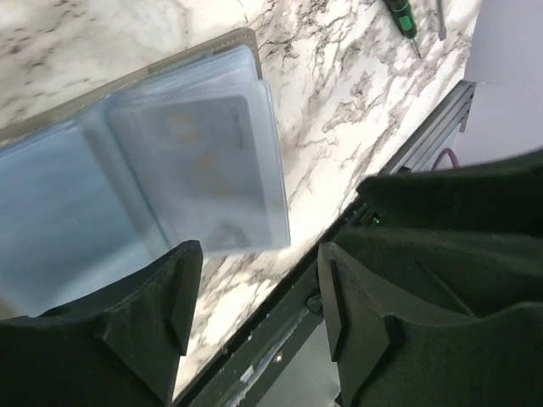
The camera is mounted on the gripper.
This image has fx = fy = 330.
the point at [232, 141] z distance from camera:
13.5 centimeters
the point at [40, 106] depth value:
11.4 centimeters
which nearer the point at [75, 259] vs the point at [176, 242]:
the point at [75, 259]
